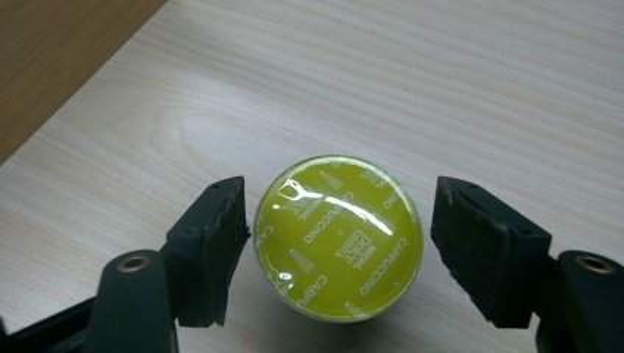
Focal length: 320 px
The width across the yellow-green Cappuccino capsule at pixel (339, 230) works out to 5 centimetres.
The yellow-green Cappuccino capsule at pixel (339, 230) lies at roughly 8 centimetres from the camera.
